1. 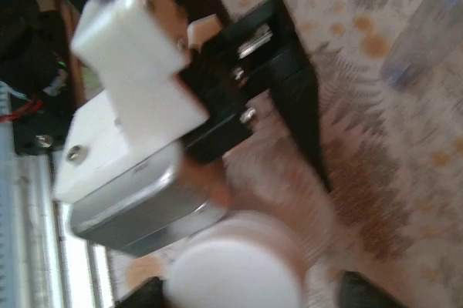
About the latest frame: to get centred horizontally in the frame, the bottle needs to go left.
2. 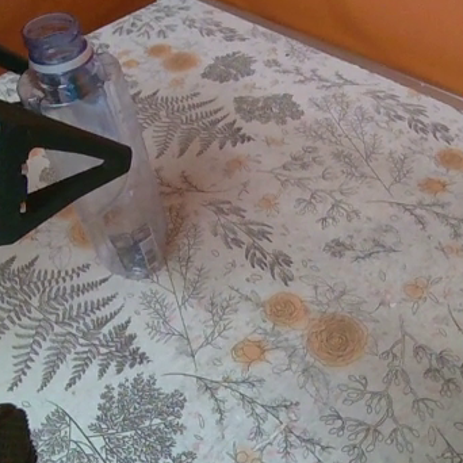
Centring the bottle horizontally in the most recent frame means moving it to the right.
